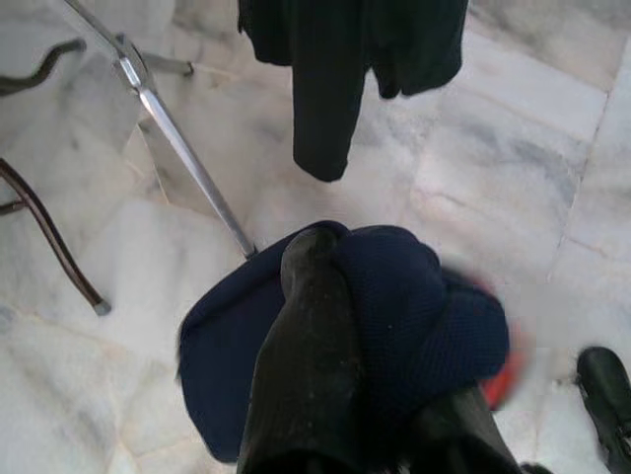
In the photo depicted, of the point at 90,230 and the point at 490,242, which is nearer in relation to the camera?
the point at 490,242

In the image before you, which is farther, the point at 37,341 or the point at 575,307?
the point at 37,341

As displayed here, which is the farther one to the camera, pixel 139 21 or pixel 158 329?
pixel 139 21

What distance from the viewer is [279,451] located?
9.0 centimetres

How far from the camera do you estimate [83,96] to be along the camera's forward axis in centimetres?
88.7

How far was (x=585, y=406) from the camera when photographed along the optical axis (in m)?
0.631

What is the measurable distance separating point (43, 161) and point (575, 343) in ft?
3.584

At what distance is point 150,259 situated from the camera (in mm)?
778

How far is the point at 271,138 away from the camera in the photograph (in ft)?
2.651

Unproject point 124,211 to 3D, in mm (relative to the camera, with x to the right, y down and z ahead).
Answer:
(-389, -51, 811)

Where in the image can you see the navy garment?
[414, 316]

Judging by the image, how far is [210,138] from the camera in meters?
0.826

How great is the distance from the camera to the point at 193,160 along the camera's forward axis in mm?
585

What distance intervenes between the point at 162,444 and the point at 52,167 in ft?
2.020

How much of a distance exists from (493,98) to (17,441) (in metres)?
1.089

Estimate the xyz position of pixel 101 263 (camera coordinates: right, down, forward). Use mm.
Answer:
(-427, 52, 791)

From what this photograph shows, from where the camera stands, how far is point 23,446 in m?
0.728

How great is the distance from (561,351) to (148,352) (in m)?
0.716
